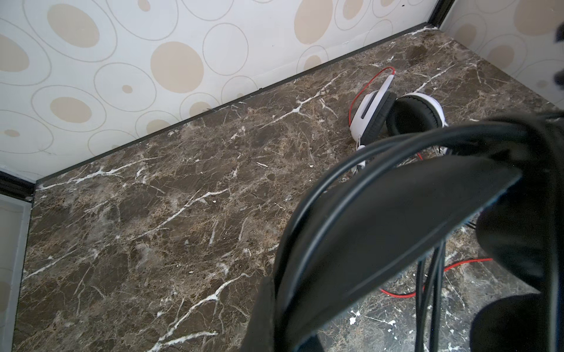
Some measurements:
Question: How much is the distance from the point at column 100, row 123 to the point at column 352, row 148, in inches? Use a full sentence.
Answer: The 3D distance between the point at column 100, row 123 and the point at column 352, row 148 comes to 21.9 in.

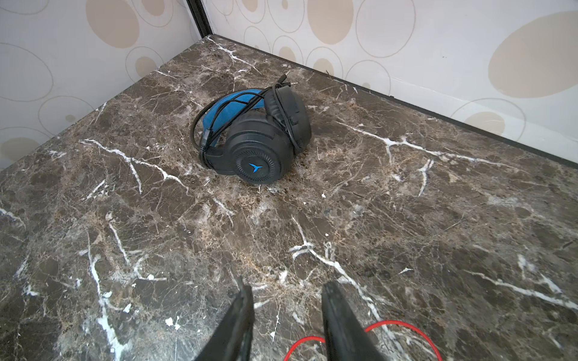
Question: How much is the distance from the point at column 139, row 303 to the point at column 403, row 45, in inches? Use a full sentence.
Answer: The 3D distance between the point at column 139, row 303 and the point at column 403, row 45 comes to 21.9 in.

